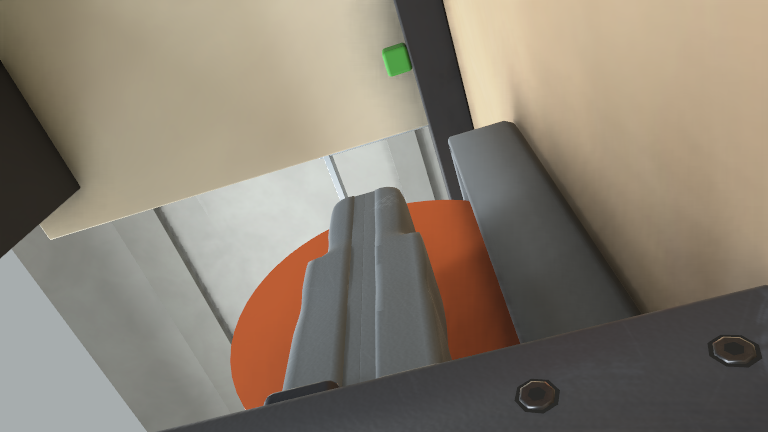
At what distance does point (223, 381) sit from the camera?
3.469 meters

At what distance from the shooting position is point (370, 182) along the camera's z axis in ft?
9.518

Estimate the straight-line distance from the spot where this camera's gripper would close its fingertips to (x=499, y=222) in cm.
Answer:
4.1

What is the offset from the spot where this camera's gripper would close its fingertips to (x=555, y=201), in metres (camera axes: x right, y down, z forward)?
(0.056, -0.006, 0.015)

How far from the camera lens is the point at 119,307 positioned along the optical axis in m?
3.245

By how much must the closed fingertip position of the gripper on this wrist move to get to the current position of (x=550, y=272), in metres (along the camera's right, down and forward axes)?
(0.047, 0.013, -0.011)

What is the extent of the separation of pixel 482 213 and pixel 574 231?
0.104ft

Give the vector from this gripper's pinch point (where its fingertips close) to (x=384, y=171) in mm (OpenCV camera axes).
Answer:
(5, -238, 2717)

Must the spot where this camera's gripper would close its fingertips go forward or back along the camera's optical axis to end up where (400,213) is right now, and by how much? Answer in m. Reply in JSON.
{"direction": "back", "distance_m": 0.021}

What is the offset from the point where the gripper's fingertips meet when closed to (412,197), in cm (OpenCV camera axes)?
(15.5, -10.1, 273.6)

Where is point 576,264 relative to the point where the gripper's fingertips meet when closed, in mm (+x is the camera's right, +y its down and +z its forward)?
(54, 11, -12)

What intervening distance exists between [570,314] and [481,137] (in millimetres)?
109

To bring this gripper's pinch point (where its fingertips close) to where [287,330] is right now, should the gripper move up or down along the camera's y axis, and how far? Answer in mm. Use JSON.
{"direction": "down", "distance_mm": 34}

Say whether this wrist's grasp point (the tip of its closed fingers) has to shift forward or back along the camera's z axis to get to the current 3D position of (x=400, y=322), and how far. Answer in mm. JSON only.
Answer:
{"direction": "back", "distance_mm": 60}

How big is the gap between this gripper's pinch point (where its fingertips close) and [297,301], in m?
0.043

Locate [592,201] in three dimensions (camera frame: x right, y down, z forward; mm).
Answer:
(56, -4, 146)

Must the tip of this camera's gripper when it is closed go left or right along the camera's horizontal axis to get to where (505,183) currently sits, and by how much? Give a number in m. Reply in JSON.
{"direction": "right", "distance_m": 0.045}

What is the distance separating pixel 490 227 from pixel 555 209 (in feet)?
0.067

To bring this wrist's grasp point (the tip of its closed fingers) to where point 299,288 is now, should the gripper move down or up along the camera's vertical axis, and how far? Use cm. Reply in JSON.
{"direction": "down", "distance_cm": 2.3}

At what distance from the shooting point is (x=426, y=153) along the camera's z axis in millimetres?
2831
